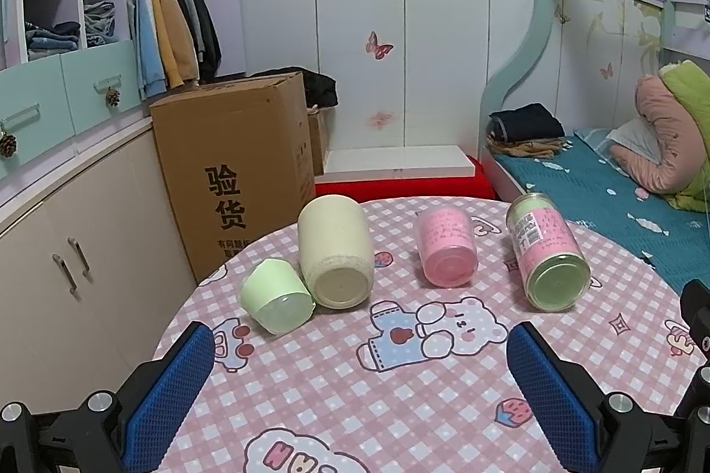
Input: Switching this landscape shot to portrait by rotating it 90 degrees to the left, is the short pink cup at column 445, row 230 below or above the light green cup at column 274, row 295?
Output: above
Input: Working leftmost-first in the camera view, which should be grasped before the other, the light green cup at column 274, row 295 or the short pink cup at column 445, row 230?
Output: the light green cup
